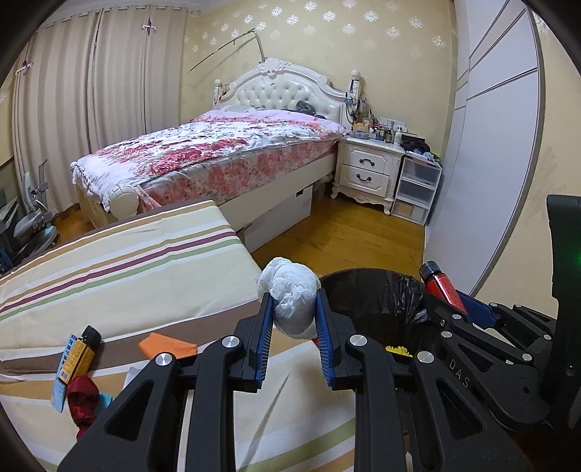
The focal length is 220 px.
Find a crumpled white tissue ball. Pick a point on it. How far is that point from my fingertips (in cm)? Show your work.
Where the fingertips would meet: at (293, 302), depth ≈ 13.1 cm
Crumpled white tissue ball: at (290, 300), depth ≈ 10.9 cm
Forward = object depth - fingertip depth = 10.9 - 13.1 = -2.2 cm
Right of the fingertips ≈ -0.1 cm
Down from the fingertips ≈ -0.7 cm
Total distance = √(forward² + right² + down²) = √((-2.2)² + (-0.1)² + (-0.7)²) = 2.3 cm
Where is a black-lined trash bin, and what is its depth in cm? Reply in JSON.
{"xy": [366, 294], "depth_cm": 34.9}
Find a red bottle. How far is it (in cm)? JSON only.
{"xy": [441, 287], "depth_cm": 15.3}
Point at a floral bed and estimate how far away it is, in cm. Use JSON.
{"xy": [225, 153], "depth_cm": 79.4}
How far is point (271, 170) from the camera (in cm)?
106.3
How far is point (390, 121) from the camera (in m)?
1.688
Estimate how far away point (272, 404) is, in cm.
12.8
